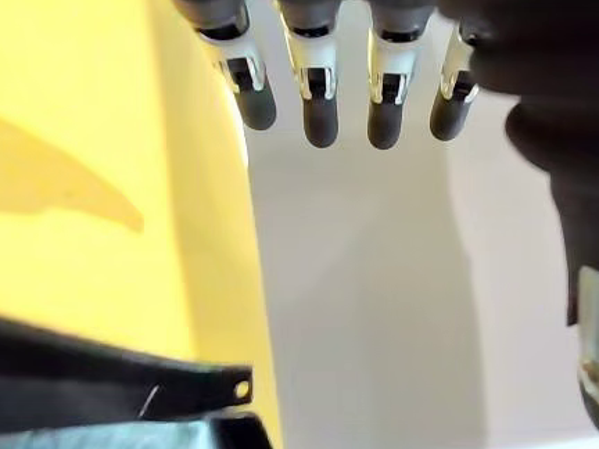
**i need the depth for pixel (576, 248)
In metres, please.**
It's about 0.064 m away.

**Please report the distance between the lens and pixel (405, 415). In metres, please.**
I'd say 0.647 m.

**Pixel (304, 415) to pixel (534, 309), how far in metres?**
I get 0.411 m.

**how far away is pixel (431, 180) from the camera in this shot
In metres, please.**
That's 0.731 m.

**Next, the distance between pixel (491, 366) and pixel (576, 248). In metres, please.**
0.667 m or so.

**depth of pixel (534, 309)
In metres, please.**
The depth is 0.644 m.

